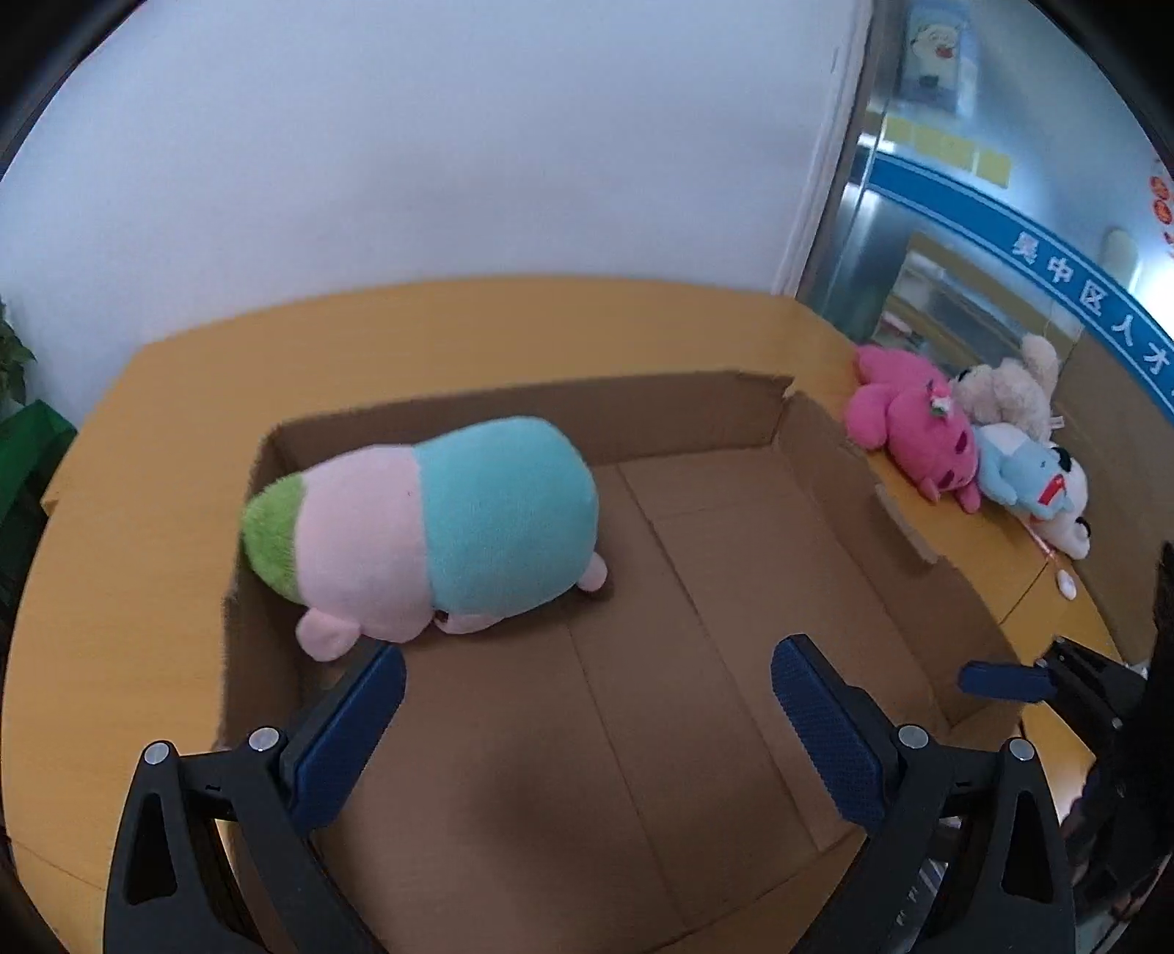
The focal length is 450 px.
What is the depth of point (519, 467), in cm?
21.4
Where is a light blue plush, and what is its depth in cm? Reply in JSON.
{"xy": [511, 501], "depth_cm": 20.7}
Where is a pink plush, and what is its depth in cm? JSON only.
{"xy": [902, 409], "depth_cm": 43.3}
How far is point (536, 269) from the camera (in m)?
0.701
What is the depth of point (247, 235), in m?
0.445
